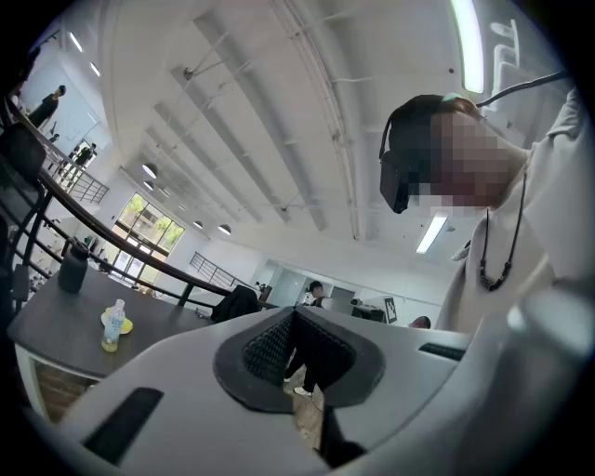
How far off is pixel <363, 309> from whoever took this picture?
roughly 26.6 centimetres
